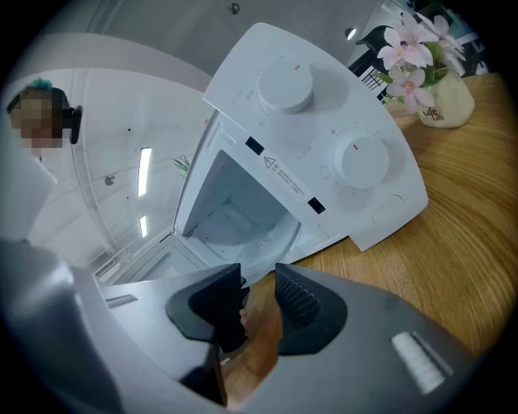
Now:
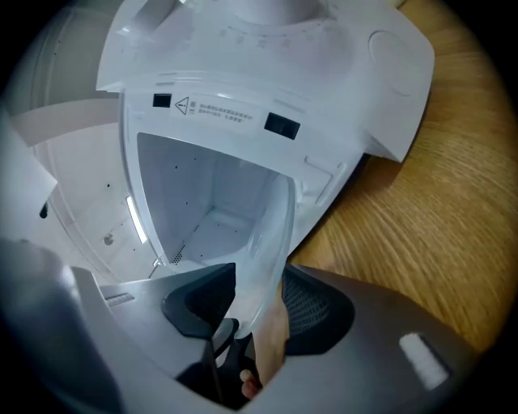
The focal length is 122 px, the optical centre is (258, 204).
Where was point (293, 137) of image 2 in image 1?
[318, 213]
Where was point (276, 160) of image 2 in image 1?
[304, 218]
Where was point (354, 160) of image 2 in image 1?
[342, 235]
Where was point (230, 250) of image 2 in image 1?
[231, 242]
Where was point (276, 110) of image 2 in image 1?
[317, 198]
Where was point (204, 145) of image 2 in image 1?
[269, 191]
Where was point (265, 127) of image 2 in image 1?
[308, 202]
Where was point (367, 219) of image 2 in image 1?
[335, 266]
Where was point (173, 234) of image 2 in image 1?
[196, 215]
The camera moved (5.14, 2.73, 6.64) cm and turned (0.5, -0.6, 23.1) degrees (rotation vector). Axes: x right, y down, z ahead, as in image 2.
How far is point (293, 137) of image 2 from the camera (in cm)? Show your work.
Same point in image 1: (318, 213)
Lens distortion: too large to triangulate
Estimated depth ~ 7.6 cm
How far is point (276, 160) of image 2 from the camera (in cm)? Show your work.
Same point in image 1: (304, 218)
Lens distortion: small
Without the rotation = (304, 218) rotated by (-0.5, 0.6, -23.1) degrees = (307, 200)
Parallax in y = 200 - 160 = 40 px
Pixels from centre = 200 - 204 = -4 px
Depth = (focal length * move down - pixels from centre * move ahead) / parallax = (122 * 2.73 - (-4) * 6.64) / 40 = (333.06 - (-26.56)) / 40 = 359.62 / 40 = 9.0 cm
